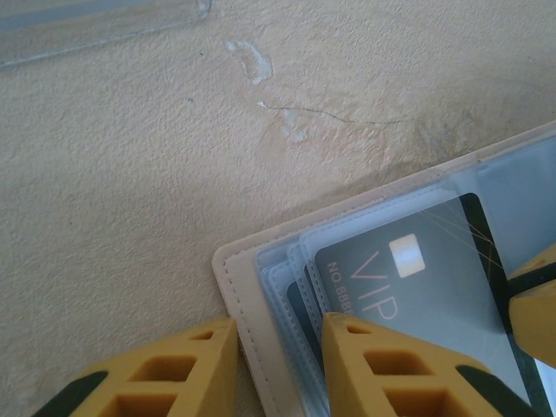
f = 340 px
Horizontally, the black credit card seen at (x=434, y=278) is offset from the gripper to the right.
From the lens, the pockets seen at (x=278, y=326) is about 3.8 inches away.
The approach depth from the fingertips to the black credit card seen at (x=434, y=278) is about 0.7 inches.
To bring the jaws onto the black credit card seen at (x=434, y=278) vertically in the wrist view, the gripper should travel 0.1 inches up.
